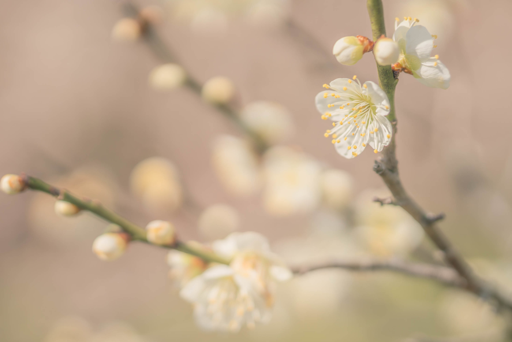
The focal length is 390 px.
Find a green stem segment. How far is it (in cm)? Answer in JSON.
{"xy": [113, 218], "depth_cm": 11.8}
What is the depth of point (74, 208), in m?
0.114
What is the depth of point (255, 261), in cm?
13.5
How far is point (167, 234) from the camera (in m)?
0.116
